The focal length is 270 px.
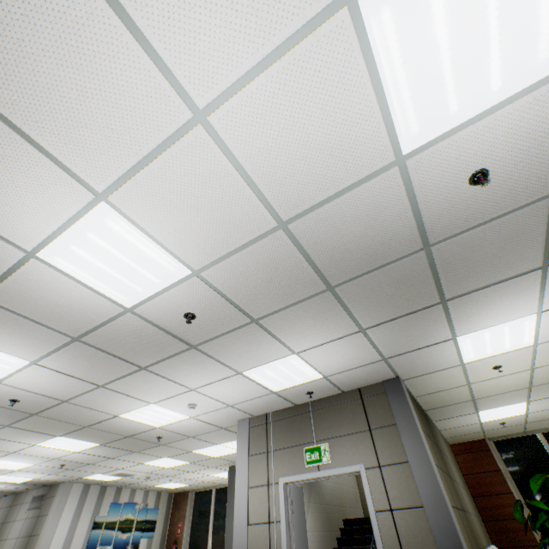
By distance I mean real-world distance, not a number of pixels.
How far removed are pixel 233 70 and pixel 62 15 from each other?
0.86m

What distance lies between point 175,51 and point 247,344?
3.09 metres

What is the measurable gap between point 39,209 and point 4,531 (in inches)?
586

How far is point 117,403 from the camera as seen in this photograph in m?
4.92

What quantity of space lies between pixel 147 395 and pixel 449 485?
208 inches

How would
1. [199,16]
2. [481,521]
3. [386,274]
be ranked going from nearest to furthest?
1. [199,16]
2. [386,274]
3. [481,521]

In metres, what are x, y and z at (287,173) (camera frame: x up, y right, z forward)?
(0.74, 0.10, 2.02)

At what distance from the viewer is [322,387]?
4.86m

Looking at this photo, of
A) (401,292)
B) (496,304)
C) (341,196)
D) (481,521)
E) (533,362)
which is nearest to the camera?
(341,196)

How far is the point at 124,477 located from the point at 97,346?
881cm

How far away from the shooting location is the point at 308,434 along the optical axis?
4957 millimetres

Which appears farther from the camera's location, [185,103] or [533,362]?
[533,362]

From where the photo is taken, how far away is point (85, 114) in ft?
5.52

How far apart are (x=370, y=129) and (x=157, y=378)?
4.35 metres

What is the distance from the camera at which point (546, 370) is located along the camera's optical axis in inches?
189

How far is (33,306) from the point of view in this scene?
2930 mm

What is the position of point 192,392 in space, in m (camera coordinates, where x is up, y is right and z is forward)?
(-2.03, -1.41, 4.73)

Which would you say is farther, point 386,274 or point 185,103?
point 386,274

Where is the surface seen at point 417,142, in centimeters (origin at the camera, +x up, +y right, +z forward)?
(91, 99, 190)

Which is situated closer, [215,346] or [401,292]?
[401,292]

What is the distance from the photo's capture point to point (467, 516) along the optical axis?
4906 mm

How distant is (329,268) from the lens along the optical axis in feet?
8.98

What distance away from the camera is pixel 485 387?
5.25 metres
